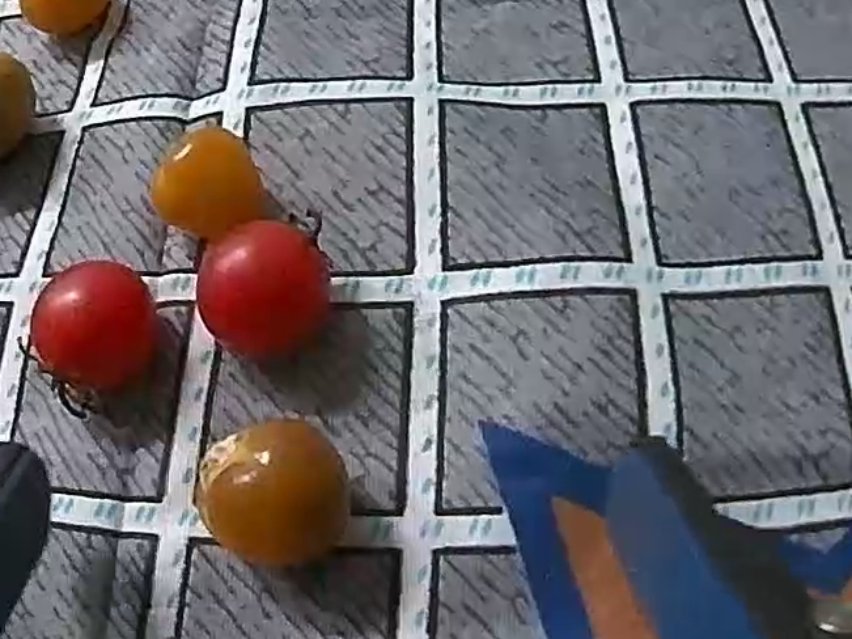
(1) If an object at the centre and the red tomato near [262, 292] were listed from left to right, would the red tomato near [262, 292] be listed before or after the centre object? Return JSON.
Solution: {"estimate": "before"}
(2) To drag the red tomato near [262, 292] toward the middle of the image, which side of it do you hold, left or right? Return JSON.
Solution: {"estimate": "right"}
